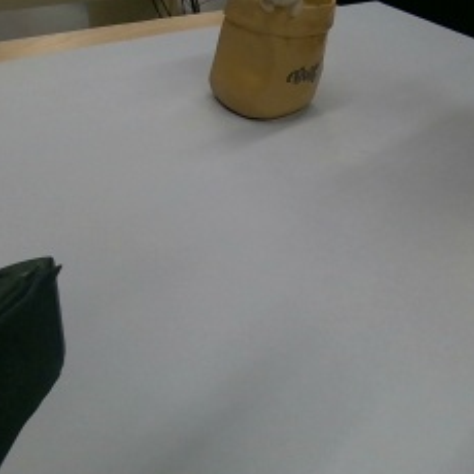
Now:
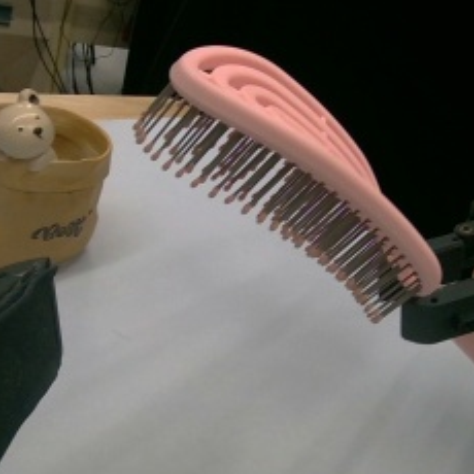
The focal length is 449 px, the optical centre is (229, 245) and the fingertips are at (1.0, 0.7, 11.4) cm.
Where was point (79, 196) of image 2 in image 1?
[317, 42]
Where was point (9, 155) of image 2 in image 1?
[276, 4]
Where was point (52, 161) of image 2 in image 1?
[304, 7]
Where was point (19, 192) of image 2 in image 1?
[281, 38]
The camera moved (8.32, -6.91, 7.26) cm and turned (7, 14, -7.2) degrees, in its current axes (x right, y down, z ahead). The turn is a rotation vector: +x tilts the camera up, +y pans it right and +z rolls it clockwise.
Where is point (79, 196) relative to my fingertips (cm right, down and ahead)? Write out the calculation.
Match in image 1: (317, 42)
Lens distortion: small
Corrected for the turn = (317, 42) rotated by (-7, -14, 7.2) degrees = (225, 114)
Disparity in x = 225 - 79 = 146 px
Pixels from centre = 225 - 229 = -4 px
Depth = (focal length × move right - pixels from centre × move ahead) / disparity = (449 × 8.32 - (-4) × 7.26) / 146 = (3735.68 - (-29.04)) / 146 = 3764.72 / 146 = 25.8 cm
Right of the camera = (x - centre x) × depth / focal length = (79 - 229) × 25.8 / 449 = -8.6 cm
Down from the camera = (y - centre y) × depth / focal length = (196 - 245) × 25.8 / 449 = -2.8 cm
From the fingertips = (right, down, depth) - fingertips = (-8.6, -2.8, 25.8) - (1.0, 0.7, 11.4) = (-9.6, -3.5, 14.4) cm
Between the fingers? no
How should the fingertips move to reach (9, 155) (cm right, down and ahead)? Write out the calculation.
Match in image 1: (276, 4)
Lens distortion: small
Corrected for the turn = (276, 4) rotated by (-7, -14, 7.2) degrees = (191, 72)
Disparity in x = 191 - 9 = 182 px
Pixels from centre = 191 - 229 = -38 px
Depth = (focal length × move right - pixels from centre × move ahead) / disparity = (449 × 8.32 - (-38) × 7.26) / 182 = (3735.68 - (-275.88)) / 182 = 4011.56 / 182 = 22.0 cm
Right of the camera = (x - centre x) × depth / focal length = (9 - 229) × 22.0 / 449 = -10.8 cm
Down from the camera = (y - centre y) × depth / focal length = (155 - 245) × 22.0 / 449 = -4.4 cm
From the fingertips = (right, down, depth) - fingertips = (-10.8, -4.4, 22.0) - (1.0, 0.7, 11.4) = (-11.8, -5.1, 10.6) cm
Between the fingers? no
